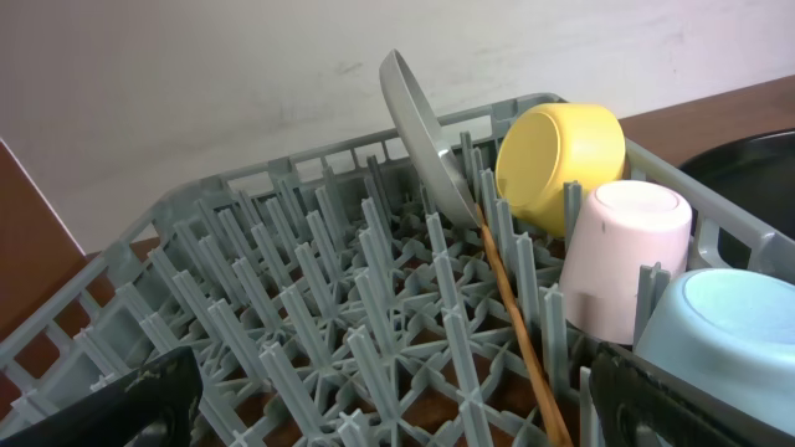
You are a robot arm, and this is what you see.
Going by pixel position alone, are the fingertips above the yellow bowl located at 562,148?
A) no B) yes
A)
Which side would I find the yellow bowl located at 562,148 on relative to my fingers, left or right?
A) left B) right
B)
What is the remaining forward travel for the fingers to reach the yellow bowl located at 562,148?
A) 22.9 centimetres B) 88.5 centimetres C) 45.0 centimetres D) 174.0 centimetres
A)
